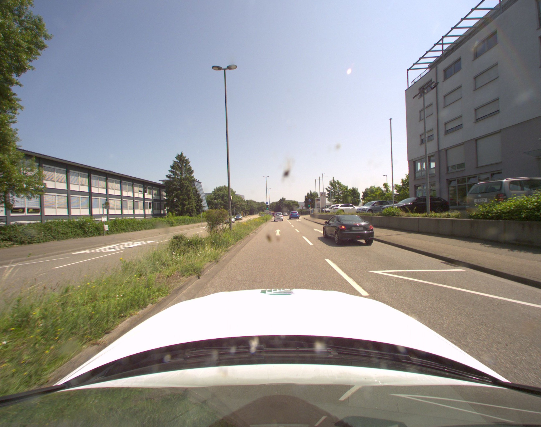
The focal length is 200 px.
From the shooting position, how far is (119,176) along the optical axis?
38.2 metres

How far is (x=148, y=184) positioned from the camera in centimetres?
4711

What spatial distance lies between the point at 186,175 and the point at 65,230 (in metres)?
36.7

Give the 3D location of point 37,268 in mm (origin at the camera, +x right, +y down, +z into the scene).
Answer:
(-8359, 1940, 7143)

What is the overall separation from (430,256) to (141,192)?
5154 cm

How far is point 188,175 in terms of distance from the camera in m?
50.9

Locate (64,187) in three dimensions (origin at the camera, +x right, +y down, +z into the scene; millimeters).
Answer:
(-29246, -3364, 28216)

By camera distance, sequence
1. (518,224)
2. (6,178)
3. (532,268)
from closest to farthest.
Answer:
(532,268), (518,224), (6,178)

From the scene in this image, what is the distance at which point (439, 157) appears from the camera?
75.2 feet

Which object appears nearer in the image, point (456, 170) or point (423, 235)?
point (423, 235)

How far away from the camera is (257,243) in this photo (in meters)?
10.2

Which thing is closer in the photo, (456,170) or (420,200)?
(420,200)

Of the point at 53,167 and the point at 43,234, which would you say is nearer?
the point at 43,234

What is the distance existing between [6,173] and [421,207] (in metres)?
26.4

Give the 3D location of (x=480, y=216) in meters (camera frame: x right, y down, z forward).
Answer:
(8.41, 0.18, 8.23)

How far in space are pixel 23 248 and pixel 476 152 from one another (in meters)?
35.5

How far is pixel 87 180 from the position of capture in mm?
31737

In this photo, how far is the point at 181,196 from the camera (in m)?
48.2

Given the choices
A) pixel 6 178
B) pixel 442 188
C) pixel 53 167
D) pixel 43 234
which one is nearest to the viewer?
pixel 6 178

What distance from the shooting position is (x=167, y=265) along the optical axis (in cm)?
534

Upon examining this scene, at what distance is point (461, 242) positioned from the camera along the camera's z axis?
26.2 feet

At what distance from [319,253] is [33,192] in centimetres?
1839

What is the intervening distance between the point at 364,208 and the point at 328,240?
42.6ft
